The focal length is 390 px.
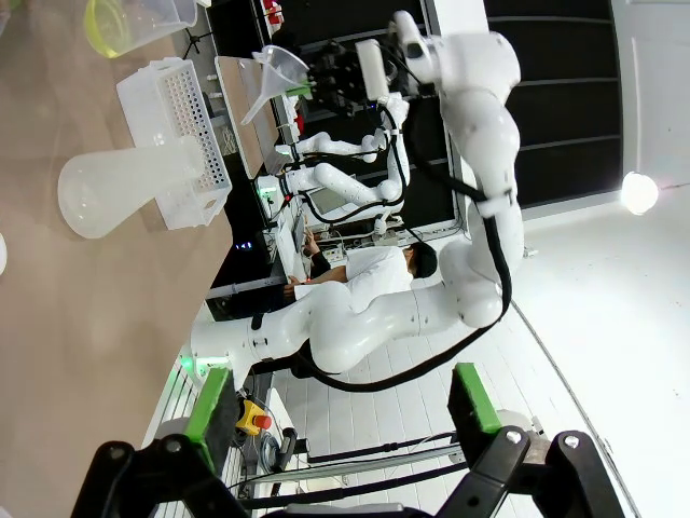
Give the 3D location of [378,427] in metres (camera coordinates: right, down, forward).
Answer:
(0.276, 1.271, 2.883)

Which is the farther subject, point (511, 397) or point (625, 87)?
point (625, 87)

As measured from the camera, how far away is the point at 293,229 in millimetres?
2372

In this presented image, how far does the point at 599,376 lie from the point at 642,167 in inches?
153.12

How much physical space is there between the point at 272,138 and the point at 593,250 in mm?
3958

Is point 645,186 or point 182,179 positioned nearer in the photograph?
point 182,179

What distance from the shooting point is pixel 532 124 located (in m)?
4.556

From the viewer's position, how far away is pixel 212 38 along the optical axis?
395.6 centimetres

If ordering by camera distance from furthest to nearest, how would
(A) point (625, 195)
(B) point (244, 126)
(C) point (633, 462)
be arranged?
(A) point (625, 195), (C) point (633, 462), (B) point (244, 126)

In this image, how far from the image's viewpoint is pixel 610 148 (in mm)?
4739

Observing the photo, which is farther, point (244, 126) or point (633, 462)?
point (633, 462)

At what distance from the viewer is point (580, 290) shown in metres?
3.599

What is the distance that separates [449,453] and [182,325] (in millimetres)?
722

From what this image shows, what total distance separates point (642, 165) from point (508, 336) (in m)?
3.879

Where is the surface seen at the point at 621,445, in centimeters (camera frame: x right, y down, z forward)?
(200.7, 129.3, 209.1)

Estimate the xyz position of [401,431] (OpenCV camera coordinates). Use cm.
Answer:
(44.6, 127.2, 280.8)

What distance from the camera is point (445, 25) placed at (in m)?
3.867

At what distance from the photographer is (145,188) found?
36.9 centimetres

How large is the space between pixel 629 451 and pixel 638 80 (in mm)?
4943

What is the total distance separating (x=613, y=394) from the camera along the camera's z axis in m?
2.475

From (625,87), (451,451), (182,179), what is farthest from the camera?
(625,87)

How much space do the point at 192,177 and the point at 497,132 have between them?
0.391 meters

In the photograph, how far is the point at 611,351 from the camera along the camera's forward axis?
2.836 metres
